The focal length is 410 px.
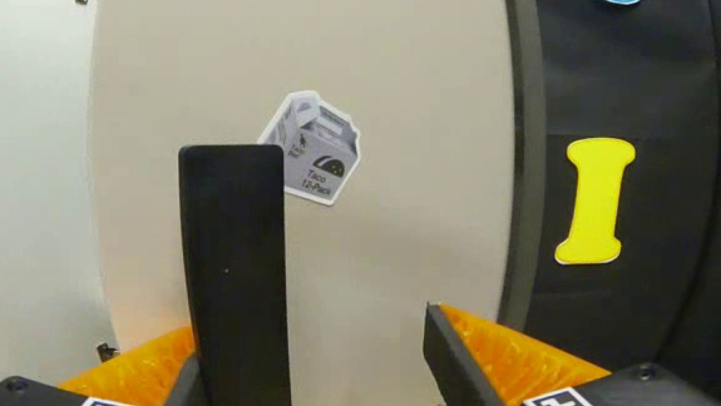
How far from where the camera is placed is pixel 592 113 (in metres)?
0.715

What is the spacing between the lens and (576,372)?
93 millimetres

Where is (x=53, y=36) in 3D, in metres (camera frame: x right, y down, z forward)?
(-0.379, -0.216, 0.344)

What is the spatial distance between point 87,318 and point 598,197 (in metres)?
0.949

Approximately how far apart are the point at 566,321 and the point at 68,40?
1124 millimetres

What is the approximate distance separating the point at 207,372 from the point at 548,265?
33.42 inches

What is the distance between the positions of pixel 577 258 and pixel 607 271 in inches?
3.74

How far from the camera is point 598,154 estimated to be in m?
0.734

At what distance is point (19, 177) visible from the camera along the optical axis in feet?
1.105

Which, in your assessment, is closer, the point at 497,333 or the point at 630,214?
the point at 497,333

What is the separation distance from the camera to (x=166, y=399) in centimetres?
8.9

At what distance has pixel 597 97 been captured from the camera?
2.307ft

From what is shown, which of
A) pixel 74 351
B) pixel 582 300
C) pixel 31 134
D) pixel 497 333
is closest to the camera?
pixel 497 333

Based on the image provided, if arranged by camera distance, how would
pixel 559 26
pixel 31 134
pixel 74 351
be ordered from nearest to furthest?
1. pixel 31 134
2. pixel 74 351
3. pixel 559 26

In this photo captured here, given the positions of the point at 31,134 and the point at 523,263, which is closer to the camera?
the point at 523,263

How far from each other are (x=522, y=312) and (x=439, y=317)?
0.560ft

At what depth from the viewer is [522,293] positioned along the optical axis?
0.891ft

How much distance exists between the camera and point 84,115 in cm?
41.7

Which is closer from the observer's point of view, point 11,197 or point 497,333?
point 497,333

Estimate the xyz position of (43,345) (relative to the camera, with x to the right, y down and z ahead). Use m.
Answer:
(-0.387, 0.233, 0.360)

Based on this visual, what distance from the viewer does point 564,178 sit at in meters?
0.762

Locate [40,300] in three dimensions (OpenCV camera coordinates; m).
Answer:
(-0.382, 0.160, 0.364)

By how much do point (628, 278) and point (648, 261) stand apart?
0.066 metres
